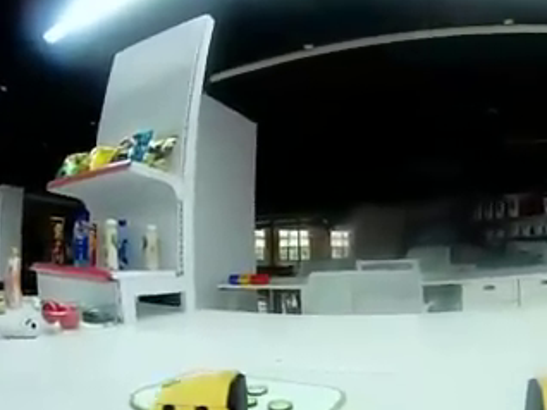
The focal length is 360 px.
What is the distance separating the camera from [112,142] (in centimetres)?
173.5

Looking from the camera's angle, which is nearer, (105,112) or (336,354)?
(336,354)

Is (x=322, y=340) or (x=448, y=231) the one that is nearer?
(x=322, y=340)

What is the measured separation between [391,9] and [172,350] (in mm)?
2777

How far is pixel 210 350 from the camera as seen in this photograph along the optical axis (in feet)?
2.564

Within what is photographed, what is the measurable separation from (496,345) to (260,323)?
74.7cm

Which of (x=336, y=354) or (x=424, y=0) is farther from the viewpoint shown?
(x=424, y=0)

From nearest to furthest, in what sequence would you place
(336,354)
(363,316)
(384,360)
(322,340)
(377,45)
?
(384,360), (336,354), (322,340), (363,316), (377,45)

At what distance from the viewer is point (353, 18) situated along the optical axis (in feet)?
8.740

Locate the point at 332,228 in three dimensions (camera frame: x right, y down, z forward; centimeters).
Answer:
(75.0, 29.4, 455.7)

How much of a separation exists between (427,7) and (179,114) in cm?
212.4

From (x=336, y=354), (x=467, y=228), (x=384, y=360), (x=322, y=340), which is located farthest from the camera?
(x=467, y=228)

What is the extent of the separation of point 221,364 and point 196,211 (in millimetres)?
2764

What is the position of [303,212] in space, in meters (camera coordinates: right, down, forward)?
(0.394, 0.100, 4.743)

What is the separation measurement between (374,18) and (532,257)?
3.290 metres

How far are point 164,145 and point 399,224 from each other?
11.348 feet

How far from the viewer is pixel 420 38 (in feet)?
8.866

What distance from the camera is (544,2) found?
6.259 ft

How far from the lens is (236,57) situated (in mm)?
3356

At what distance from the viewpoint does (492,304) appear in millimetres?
2017

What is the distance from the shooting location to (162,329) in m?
1.022

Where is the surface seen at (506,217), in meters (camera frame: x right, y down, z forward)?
(2.775, 0.160, 3.716)

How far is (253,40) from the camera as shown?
10.139 feet
